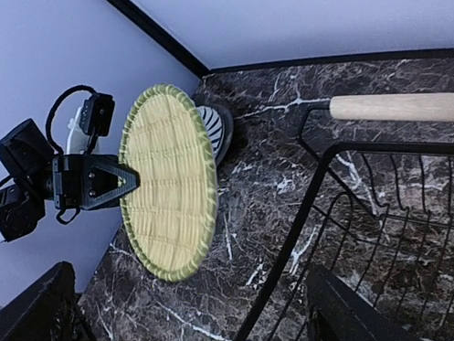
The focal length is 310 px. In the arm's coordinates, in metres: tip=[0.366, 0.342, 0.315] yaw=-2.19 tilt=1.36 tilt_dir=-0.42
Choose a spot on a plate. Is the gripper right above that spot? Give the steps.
Plate: pixel (168, 179)
Going straight down, the gripper lands at: (384, 325)
Offset right in the picture ~ -0.096 m
Offset up in the picture ~ 0.137 m
Picture right, in the arm's axes = (cos(yaw), sin(yaw)) = (cos(-2.19), sin(-2.19)) = (-0.580, -0.814)
Picture up, in the arm's axes = (-sin(yaw), cos(yaw)) = (0.814, -0.580)
Move = offset right * picture right + offset up * picture up = -0.096 * (-0.580, -0.814) + 0.137 * (0.814, -0.580) = (0.167, -0.001) m
Target = tip + move = (0.366, 0.342) + (0.167, -0.001) = (0.533, 0.341) m
Length of the move = sqrt(0.167**2 + (-0.001)**2) = 0.167 m
Lined up (within 0.02 m)? 0.167 >= 0.02, so no
